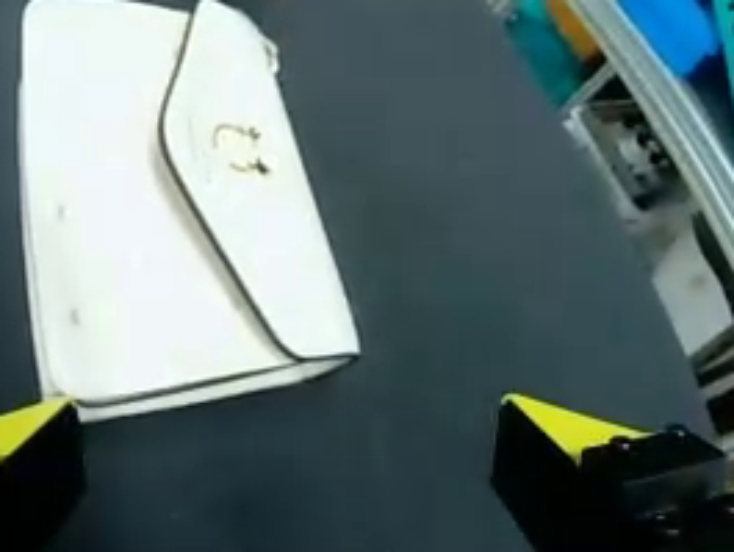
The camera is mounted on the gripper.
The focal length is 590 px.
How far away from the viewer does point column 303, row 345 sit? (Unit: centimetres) 23.5 cm
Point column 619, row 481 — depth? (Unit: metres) 0.075 m
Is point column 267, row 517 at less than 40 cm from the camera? yes
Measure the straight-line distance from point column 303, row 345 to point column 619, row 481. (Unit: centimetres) 17.1 cm
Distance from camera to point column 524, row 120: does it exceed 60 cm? no
